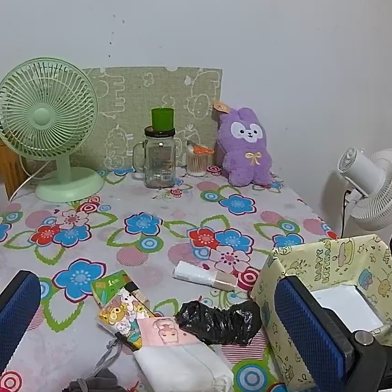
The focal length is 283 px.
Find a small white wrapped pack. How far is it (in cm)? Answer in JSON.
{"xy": [200, 276], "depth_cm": 40.2}
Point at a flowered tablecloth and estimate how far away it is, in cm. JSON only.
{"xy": [106, 230], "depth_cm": 53.6}
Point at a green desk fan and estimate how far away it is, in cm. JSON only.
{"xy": [47, 128], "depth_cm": 51.8}
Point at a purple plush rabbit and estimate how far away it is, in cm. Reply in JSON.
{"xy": [244, 147], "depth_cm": 69.7}
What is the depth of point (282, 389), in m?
0.240
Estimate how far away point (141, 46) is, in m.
0.673
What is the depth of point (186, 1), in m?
0.624
